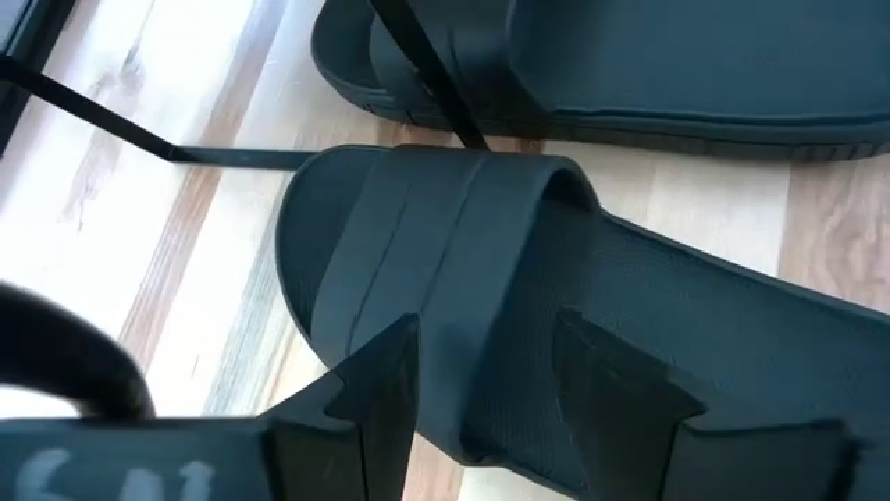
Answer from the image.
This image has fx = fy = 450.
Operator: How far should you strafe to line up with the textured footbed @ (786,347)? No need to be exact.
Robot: Looks like 3 in to the right.
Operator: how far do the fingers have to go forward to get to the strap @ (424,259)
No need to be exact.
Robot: Approx. 1 in.
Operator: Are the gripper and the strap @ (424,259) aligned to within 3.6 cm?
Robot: Yes
